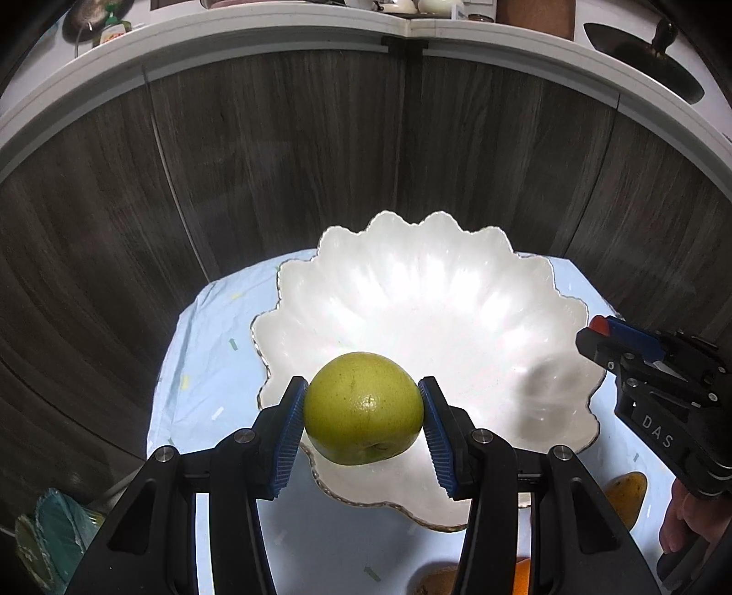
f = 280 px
To grasp the green round fruit, the gripper must open about 0.045 m.
Between the green round fruit and the white scalloped bowl, the object deeper in the scene is the white scalloped bowl.
The desk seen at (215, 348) sits 0.247 m from the camera.
